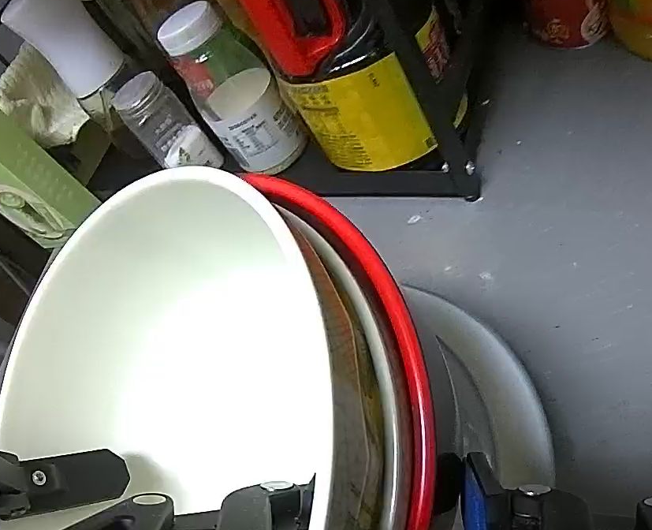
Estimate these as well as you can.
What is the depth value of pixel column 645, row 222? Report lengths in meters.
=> roughly 0.276 m
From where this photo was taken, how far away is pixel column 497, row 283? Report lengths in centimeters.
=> roughly 29.8 cm
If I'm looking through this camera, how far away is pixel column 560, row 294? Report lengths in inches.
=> roughly 10.9 in
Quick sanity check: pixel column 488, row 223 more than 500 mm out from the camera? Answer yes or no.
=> no
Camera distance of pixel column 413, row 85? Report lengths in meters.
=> roughly 0.270 m
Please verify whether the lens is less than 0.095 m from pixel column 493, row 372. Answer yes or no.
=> no
